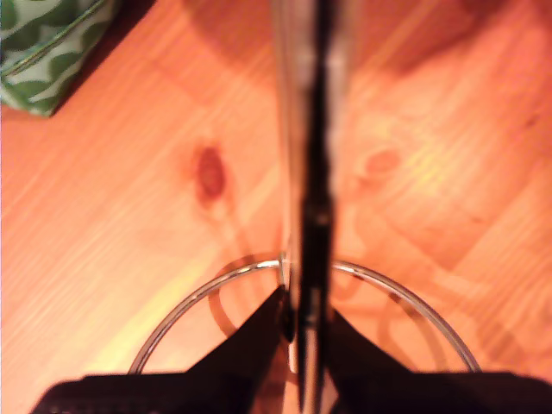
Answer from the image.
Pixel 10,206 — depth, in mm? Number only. 212
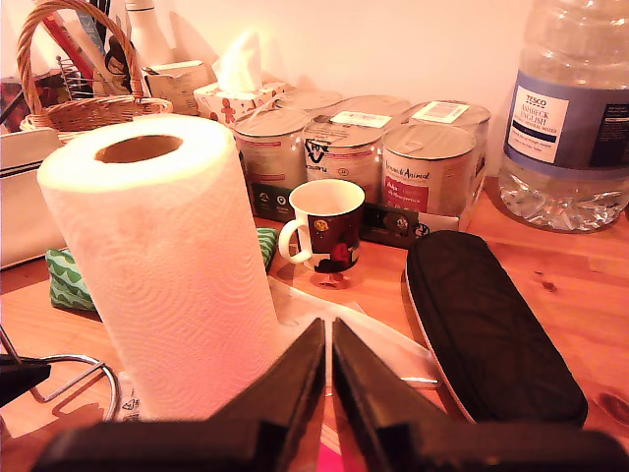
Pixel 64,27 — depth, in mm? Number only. 730
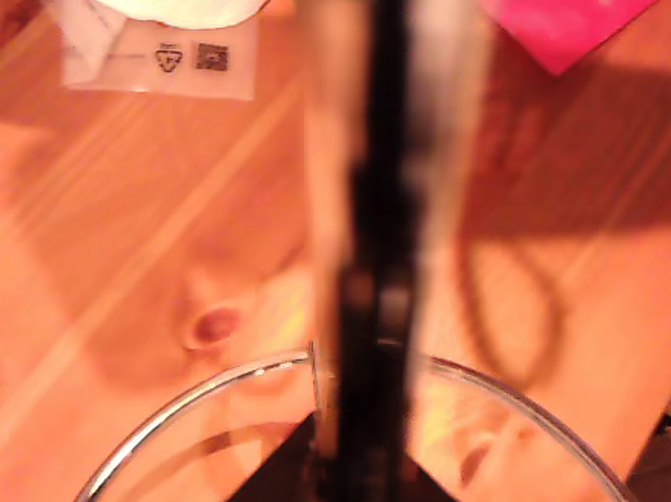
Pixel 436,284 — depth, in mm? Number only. 250
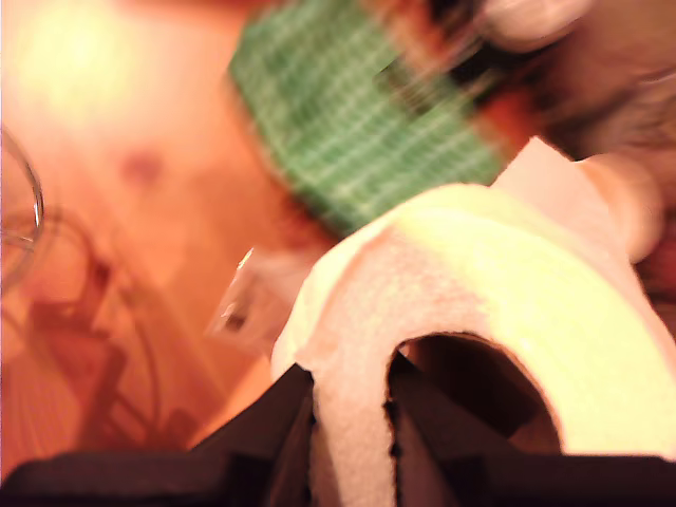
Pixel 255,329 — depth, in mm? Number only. 377
